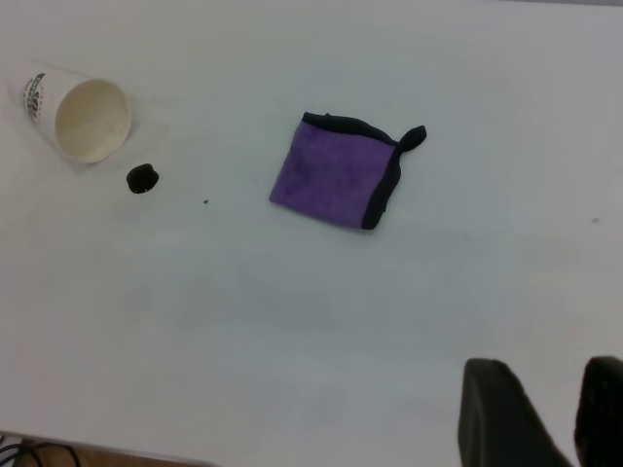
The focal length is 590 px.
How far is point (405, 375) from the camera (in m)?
0.49
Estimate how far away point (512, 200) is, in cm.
57.0
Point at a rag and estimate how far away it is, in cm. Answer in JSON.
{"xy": [336, 174], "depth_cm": 59.3}
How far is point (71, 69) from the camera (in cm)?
70.3
